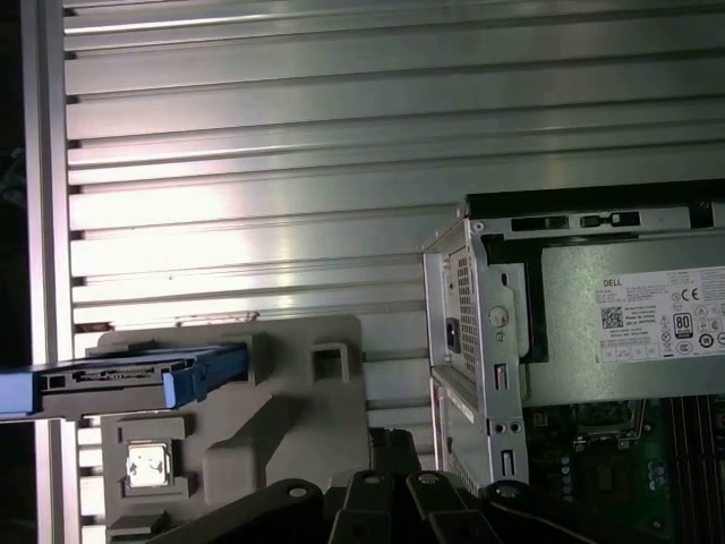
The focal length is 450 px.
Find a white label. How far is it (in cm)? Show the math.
Pixel: (665, 314)
Endpoints: (658, 272), (664, 357)
Apparent size = sqrt((664 - 658)^2 + (357 - 272)^2) = 85 px
Real size: about 4.1 cm
Depth = focal length * real size / apparent size = 450 * 4.1 / 85 = 21.7 cm
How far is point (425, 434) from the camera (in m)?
0.368
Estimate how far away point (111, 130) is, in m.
0.384
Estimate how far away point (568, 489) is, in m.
0.343
